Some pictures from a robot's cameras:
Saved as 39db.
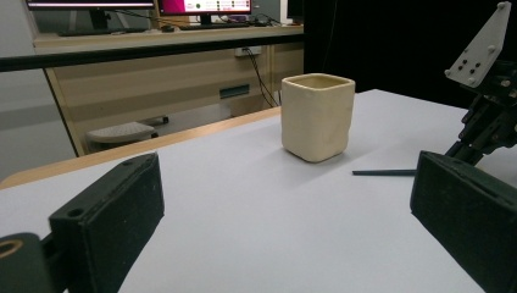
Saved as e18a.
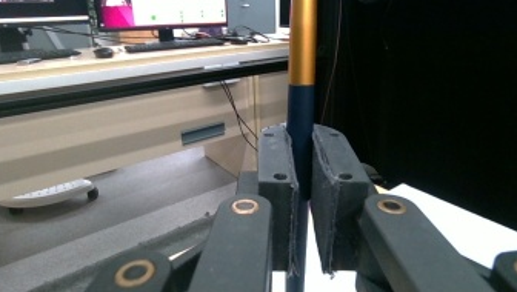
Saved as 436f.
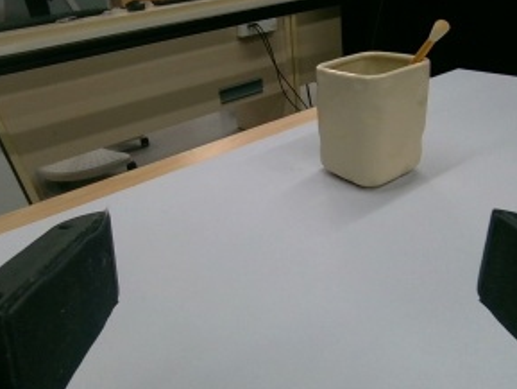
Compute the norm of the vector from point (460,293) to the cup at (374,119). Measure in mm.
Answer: 154 millimeters
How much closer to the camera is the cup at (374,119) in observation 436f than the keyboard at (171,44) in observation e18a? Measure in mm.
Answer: 1203 millimeters
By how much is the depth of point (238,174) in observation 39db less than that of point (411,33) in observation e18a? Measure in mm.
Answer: 854 millimeters
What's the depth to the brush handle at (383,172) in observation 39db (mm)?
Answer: 343 millimeters
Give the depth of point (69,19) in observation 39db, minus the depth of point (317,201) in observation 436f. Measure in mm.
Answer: 1311 millimeters
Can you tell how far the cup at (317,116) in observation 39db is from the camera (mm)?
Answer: 336 millimeters
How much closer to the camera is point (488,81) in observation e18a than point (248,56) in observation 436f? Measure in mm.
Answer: 572 millimeters
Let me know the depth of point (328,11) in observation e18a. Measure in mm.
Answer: 1262 millimeters
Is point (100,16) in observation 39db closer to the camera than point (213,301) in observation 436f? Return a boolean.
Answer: false
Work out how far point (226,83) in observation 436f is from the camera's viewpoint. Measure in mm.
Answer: 1615 millimeters
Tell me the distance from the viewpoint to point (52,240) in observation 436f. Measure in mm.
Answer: 77 millimeters
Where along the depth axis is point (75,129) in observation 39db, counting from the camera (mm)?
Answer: 1286 millimeters
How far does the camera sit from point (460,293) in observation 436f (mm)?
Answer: 247 millimeters
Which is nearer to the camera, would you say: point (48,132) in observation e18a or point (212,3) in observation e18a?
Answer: point (48,132) in observation e18a
